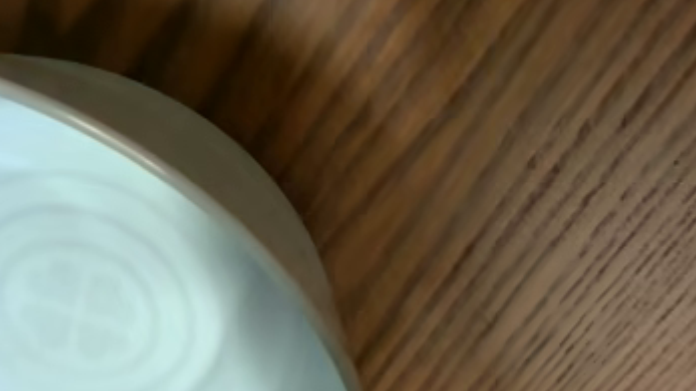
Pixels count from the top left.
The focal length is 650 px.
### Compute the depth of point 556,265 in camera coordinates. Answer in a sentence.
Judging by eye, point 556,265 is 127 mm from the camera.

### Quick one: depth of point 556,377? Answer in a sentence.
The depth of point 556,377 is 137 mm.

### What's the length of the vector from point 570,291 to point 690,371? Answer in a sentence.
The vector from point 570,291 to point 690,371 has a length of 34 mm.

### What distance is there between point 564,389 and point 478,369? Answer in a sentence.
Measured point to point, point 564,389 and point 478,369 are 20 mm apart.

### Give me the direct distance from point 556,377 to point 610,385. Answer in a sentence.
Point 610,385 lies at a distance from point 556,377 of about 12 mm.

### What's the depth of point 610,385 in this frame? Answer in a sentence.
Measured from the camera, point 610,385 is 138 mm away.

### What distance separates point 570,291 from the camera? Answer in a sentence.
The distance from the camera to point 570,291 is 129 mm.

